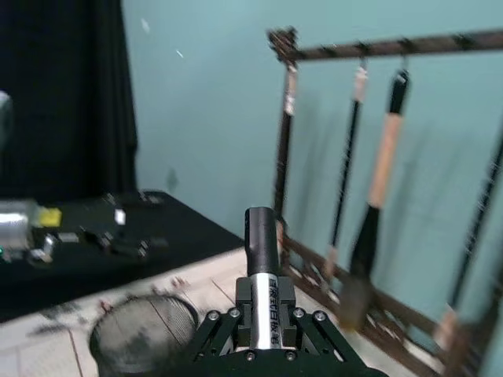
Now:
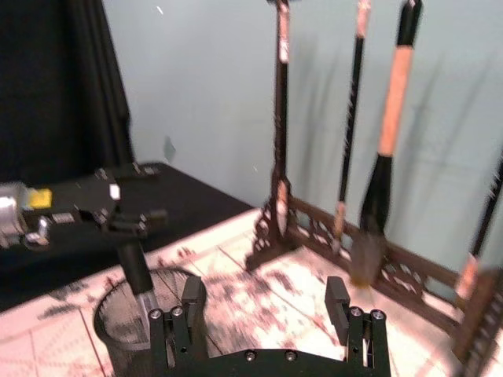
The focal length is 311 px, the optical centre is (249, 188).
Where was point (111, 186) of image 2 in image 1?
[117, 211]
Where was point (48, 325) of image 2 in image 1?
[36, 344]
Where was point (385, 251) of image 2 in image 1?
[371, 297]
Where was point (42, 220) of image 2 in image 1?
[49, 238]
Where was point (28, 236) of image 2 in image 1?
[33, 253]
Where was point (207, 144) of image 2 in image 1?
[210, 180]
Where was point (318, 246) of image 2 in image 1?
[309, 287]
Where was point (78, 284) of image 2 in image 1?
[70, 305]
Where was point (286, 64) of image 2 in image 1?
[291, 116]
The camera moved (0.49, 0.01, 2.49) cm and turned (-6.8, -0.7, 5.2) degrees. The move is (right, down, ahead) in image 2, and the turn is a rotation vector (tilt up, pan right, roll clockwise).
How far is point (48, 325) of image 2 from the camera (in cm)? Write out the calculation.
In image 1: (36, 344)
Lens distortion: small
Without the rotation = (36, 344) rotated by (6.8, 0.7, -5.2) degrees = (65, 316)
Disparity in x = 65 - 48 = 17 px
Pixels from centre = 65 - 249 = -184 px
Depth = (focal length * move right - pixels from centre * move ahead) / disparity = (311 * 0.49 - (-184) * 2.49) / 17 = (152.39 - (-458.16)) / 17 = 610.55 / 17 = 35.9 cm
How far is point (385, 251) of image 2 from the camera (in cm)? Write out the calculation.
In image 1: (371, 297)
Lens distortion: small
Without the rotation = (371, 297) rotated by (6.8, 0.7, -5.2) degrees = (379, 246)
Disparity in x = 379 - 385 = -6 px, too small to triangulate
Estimated depth: about 29.5 cm
